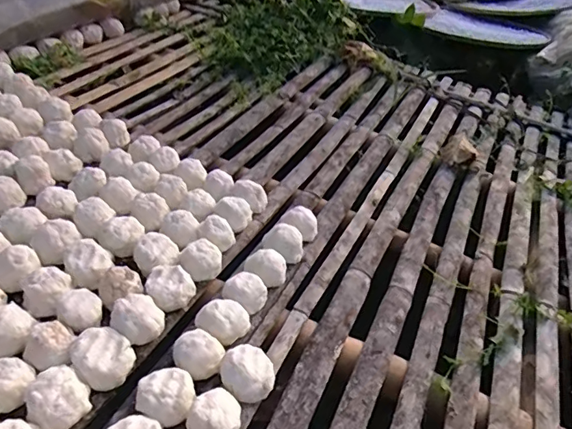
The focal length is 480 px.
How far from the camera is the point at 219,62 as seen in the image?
1.48m

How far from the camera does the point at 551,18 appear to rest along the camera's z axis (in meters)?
2.14

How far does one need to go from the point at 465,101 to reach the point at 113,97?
1079 millimetres

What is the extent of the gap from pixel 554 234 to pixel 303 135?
2.104 feet

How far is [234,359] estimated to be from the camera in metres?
0.67

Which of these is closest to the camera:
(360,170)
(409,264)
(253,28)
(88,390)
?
(88,390)

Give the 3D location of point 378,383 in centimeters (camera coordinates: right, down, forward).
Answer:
(14.2, 25.9, 73.6)

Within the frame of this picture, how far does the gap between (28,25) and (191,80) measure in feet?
1.42

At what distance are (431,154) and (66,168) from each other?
2.939ft

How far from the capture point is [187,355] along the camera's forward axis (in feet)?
2.24

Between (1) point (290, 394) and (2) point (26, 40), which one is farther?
(2) point (26, 40)

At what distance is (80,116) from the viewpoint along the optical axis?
3.545 feet

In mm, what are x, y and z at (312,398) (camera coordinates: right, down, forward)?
(39, 270, 701)

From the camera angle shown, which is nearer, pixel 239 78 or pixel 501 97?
pixel 239 78

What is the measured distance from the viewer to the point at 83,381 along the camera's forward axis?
2.091ft

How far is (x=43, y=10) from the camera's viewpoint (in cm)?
128.4

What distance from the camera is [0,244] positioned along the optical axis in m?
0.76

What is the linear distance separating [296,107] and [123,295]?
0.81 meters

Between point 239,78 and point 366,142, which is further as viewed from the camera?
point 239,78

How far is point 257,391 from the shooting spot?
66.3 cm

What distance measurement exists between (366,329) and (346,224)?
0.922 ft

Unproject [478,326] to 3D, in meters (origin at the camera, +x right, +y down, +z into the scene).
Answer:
(0.343, 0.200, 0.856)

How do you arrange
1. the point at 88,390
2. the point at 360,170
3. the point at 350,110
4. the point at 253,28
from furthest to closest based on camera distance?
the point at 253,28 > the point at 350,110 > the point at 360,170 > the point at 88,390
